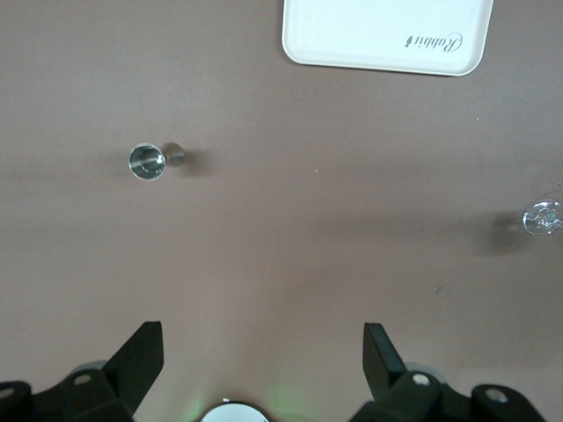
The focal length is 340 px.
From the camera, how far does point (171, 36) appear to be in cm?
51.1

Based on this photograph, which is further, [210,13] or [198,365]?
[198,365]

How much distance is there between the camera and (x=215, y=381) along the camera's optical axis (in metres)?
0.670

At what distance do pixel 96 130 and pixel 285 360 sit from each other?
1.740 feet

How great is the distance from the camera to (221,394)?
26.73 inches

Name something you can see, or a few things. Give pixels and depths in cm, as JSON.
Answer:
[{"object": "jigger", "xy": [148, 162], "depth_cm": 45.8}]

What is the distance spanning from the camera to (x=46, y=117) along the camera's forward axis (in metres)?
0.536

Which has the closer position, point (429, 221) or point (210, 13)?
point (210, 13)

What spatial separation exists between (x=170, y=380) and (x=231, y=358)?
133 mm

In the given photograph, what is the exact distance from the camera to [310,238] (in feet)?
1.965

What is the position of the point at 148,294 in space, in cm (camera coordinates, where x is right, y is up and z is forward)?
(-24.8, -14.4, 61.8)

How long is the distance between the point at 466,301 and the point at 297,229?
0.352 m

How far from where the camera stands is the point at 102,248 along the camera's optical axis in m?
0.594

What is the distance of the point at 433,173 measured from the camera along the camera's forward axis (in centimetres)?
57.4

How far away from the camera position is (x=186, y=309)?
62.9 centimetres

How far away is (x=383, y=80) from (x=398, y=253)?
0.295m

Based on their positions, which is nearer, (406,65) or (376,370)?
(376,370)

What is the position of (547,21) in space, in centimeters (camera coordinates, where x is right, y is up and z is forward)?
(40.1, 29.5, 51.8)
